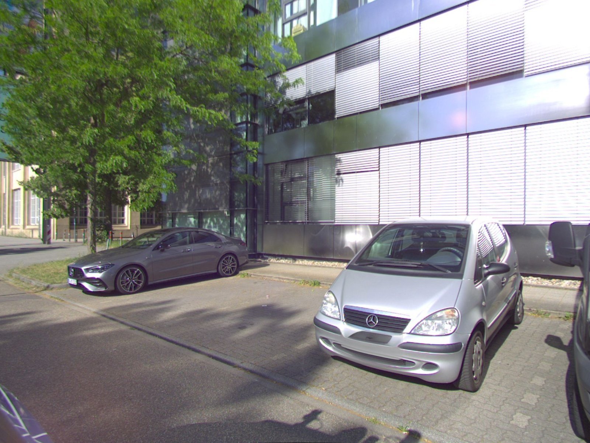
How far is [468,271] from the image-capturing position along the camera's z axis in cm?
354

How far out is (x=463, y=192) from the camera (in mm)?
9263

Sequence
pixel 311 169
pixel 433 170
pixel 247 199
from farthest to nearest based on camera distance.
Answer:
pixel 247 199 → pixel 311 169 → pixel 433 170

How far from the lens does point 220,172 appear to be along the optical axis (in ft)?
48.3

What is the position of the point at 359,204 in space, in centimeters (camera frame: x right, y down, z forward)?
(199, -50, 1129)

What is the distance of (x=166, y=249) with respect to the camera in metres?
8.97

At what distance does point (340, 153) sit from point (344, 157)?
0.25 m

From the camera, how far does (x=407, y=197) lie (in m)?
10.3

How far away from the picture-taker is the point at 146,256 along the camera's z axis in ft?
28.1

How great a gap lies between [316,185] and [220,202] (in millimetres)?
4141

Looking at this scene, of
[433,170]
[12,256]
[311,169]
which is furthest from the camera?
[12,256]

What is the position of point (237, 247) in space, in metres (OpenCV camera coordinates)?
(-1.63, 0.72, 10.50)

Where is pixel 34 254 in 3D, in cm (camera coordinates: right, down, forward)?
(-1304, 161, 1863)

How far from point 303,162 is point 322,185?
1136 mm

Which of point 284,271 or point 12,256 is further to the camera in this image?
point 12,256

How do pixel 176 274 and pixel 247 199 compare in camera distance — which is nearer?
pixel 176 274

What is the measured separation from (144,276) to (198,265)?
4.93 feet

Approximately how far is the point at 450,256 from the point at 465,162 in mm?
4459

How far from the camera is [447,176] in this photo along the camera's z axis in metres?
9.54

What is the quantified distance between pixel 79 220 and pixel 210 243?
2771 cm

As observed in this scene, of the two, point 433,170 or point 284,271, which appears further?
point 284,271

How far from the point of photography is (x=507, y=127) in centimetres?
862

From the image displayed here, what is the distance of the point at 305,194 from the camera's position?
13.3 metres
